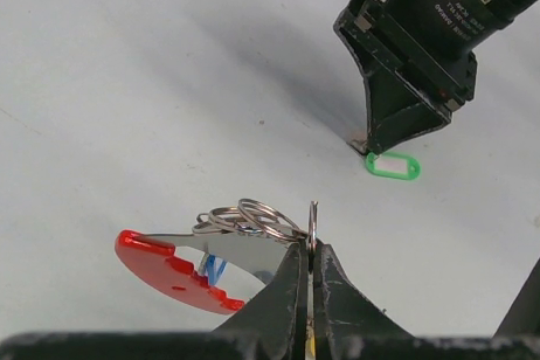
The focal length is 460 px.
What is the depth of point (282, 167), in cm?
36.2
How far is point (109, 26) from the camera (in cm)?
37.9
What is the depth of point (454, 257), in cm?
36.8
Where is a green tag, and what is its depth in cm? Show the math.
Location: (394, 166)
Opposite edges: (365, 161), (420, 170)
Apparent size = sqrt((420 - 365)^2 + (170 - 161)^2) = 56 px
Actual size ≈ 5.0 cm
Distance = focal length * actual size / apparent size = 460 * 5.0 / 56 = 41.1 cm
